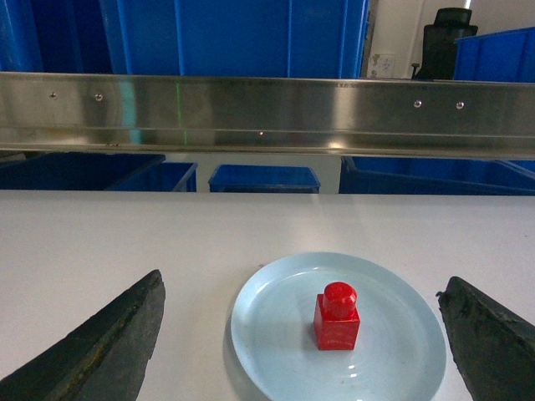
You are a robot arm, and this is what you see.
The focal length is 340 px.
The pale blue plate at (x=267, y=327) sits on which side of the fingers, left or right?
Left
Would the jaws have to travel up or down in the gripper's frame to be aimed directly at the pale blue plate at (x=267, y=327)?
Down
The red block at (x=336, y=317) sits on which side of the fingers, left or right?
Right
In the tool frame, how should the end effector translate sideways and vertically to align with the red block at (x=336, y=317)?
Right by 40 millimetres; down by 149 millimetres
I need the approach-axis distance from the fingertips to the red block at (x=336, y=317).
119 millimetres
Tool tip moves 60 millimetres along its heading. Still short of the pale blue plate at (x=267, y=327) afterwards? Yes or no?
Yes
